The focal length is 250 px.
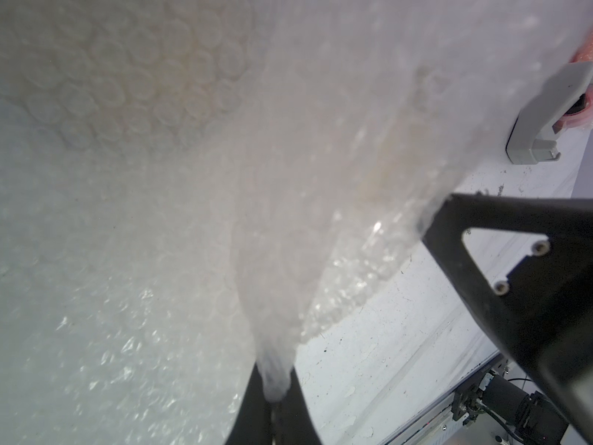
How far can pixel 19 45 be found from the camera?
8.8 cm

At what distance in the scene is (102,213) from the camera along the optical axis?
0.121m

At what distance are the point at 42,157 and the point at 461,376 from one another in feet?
1.989

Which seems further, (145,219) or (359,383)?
(359,383)

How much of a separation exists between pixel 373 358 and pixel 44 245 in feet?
1.029

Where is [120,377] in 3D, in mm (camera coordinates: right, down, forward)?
(-110, 90, 147)

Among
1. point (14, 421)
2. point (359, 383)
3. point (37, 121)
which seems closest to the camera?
point (37, 121)

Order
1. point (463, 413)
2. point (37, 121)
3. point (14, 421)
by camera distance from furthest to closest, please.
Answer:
point (463, 413) → point (14, 421) → point (37, 121)

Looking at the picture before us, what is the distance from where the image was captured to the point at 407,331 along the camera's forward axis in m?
0.326

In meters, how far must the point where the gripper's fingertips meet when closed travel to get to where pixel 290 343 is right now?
0.080

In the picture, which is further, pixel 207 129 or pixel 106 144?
pixel 207 129

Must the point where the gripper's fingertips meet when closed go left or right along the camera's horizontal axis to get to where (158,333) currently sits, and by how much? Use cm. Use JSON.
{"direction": "left", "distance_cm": 8.2}

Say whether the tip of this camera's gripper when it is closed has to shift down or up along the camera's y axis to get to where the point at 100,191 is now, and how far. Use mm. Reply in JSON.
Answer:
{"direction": "up", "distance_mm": 64}

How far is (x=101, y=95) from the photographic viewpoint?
0.348 ft

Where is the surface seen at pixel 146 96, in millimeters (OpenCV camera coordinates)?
(-73, -57, 115)

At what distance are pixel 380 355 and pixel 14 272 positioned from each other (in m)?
0.330

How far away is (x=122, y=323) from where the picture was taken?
0.140 m

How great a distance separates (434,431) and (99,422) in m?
0.523

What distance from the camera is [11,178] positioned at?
0.099 m

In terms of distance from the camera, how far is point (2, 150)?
95 millimetres

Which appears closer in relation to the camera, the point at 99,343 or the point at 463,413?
the point at 99,343

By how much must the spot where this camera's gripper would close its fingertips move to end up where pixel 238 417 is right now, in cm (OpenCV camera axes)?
(-0.8, -0.3, -3.3)

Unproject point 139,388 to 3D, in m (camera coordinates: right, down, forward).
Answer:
(-0.103, 0.101, 0.155)

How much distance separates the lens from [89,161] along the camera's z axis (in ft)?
0.367

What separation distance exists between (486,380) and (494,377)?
2.4 centimetres

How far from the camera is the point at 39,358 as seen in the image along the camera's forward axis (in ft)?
0.395

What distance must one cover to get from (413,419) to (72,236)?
0.490 metres
